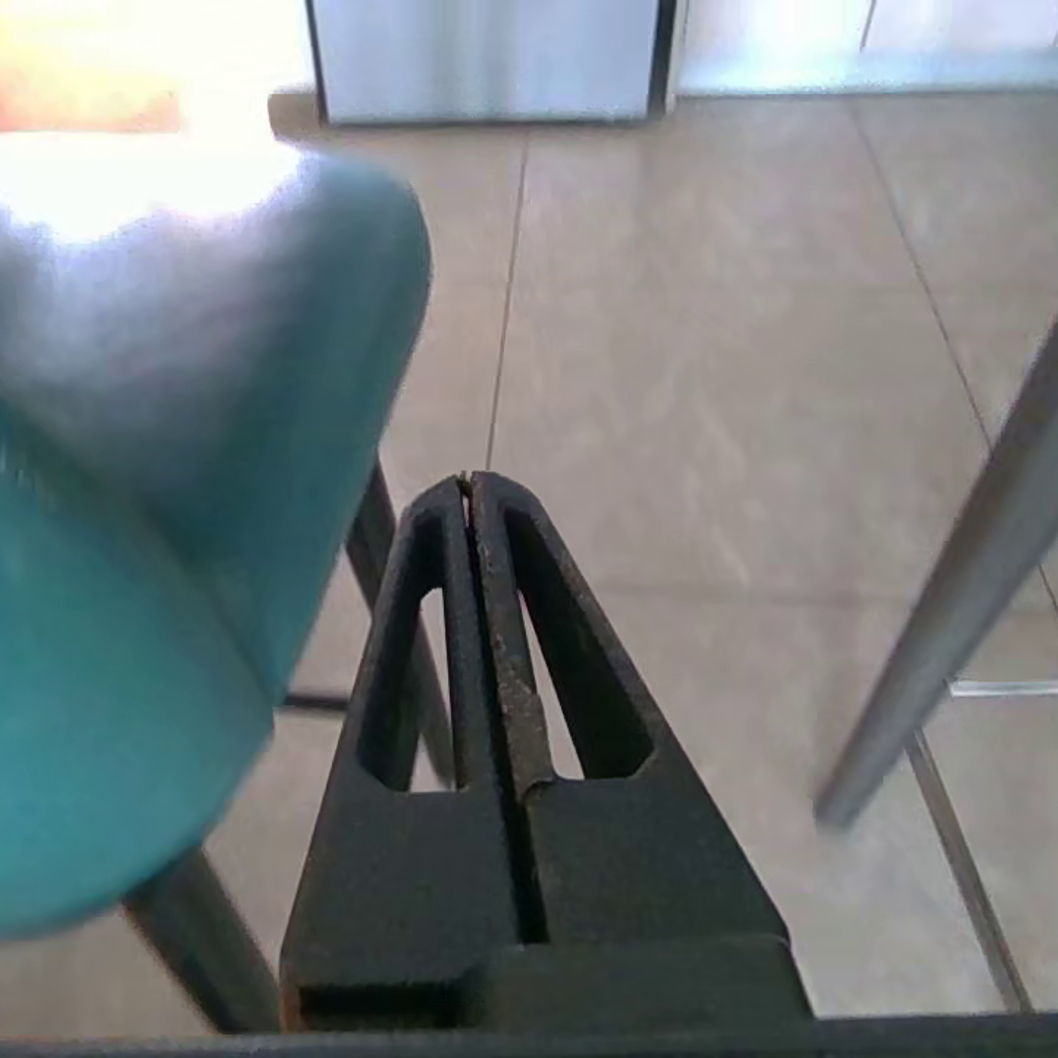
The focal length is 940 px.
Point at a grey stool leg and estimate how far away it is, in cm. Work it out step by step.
Pixel: (184, 913)
Opposite edges: (174, 976), (249, 932)
Apparent size = √((249 - 174)² + (976 - 932)²) = 87 px
Physical size ≈ 3.6 cm
Distance = focal length · physical size / apparent size = 940 · 3.6 / 87 = 38.9 cm
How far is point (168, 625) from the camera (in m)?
0.238
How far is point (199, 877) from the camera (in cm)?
38.0
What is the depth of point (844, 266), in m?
1.416
